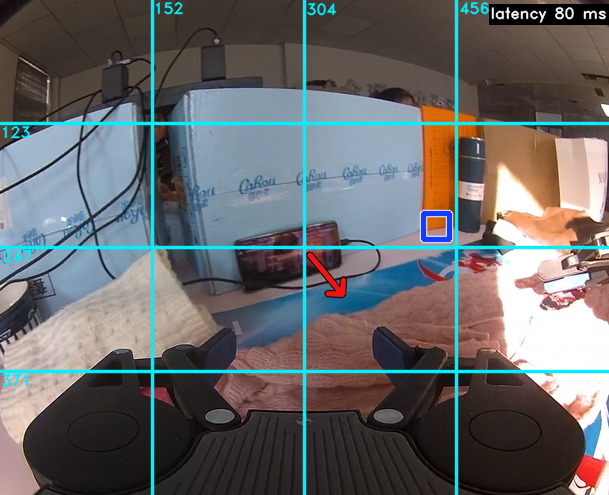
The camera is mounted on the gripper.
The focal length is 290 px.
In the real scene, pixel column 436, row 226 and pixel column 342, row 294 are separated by 382 mm, point to point.
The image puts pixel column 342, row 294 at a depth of 359 mm.
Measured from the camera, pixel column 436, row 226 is 619 mm away.
